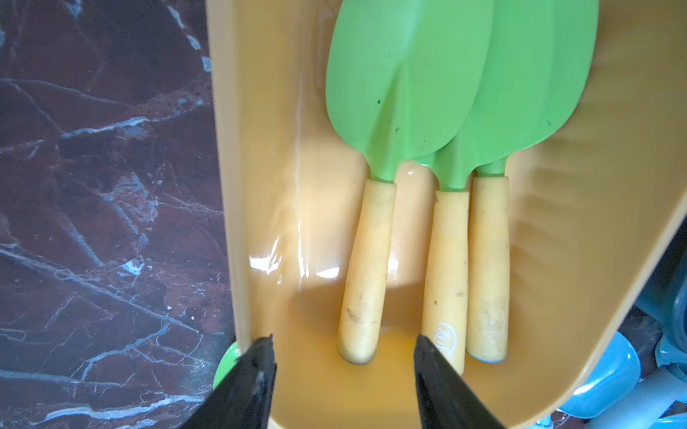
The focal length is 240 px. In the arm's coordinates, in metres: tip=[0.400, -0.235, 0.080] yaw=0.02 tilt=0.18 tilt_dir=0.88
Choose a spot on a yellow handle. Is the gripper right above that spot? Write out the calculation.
Yellow handle: pixel (368, 267)
Spot straight below the gripper: (331, 262)
Gap right in the picture: about 0.020 m
Gap up in the picture: about 0.008 m, ignoring height (the point only appears below the landing spot because of the viewpoint)
Picture right, in the arm's axes = (cos(yaw), sin(yaw)) = (cos(0.02), sin(0.02)) = (1.000, 0.020)
Picture up, in the arm's axes = (-sin(yaw), cos(yaw)) = (-0.020, 1.000)
Move = gap right * picture right + gap up * picture up = 0.020 * (1.000, 0.020) + 0.008 * (-0.020, 1.000) = (0.020, 0.008) m
Goal = tip + move = (0.400, -0.235) + (0.020, 0.008) = (0.420, -0.227) m
Distance to move = sqrt(0.020^2 + 0.008^2) = 0.022 m
Lined up (within 0.02 m)? 0.022 >= 0.02, so no
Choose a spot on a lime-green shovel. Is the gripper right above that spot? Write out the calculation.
Lime-green shovel: pixel (404, 70)
Spot straight below the gripper: (331, 262)
Gap right in the picture: about 0.033 m
Gap up in the picture: about 0.099 m
Picture right, in the arm's axes = (cos(yaw), sin(yaw)) = (cos(0.02), sin(0.02)) = (1.000, 0.020)
Picture up, in the arm's axes = (-sin(yaw), cos(yaw)) = (-0.020, 1.000)
Move = gap right * picture right + gap up * picture up = 0.033 * (1.000, 0.020) + 0.099 * (-0.020, 1.000) = (0.031, 0.100) m
Goal = tip + move = (0.400, -0.235) + (0.031, 0.100) = (0.431, -0.135) m
Distance to move = sqrt(0.031^2 + 0.100^2) = 0.105 m
Lined up (within 0.02 m)? 0.105 >= 0.02, so no
